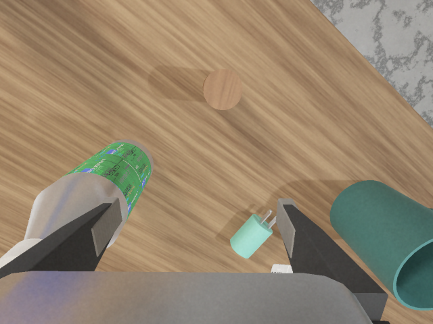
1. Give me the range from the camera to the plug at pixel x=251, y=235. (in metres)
0.29 m
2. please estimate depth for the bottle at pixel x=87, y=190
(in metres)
0.15 m
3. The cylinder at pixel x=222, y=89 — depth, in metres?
0.19 m
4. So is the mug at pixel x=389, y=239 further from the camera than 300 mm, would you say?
No
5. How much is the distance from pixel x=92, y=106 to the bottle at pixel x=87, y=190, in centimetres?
14 cm
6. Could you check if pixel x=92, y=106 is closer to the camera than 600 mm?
Yes
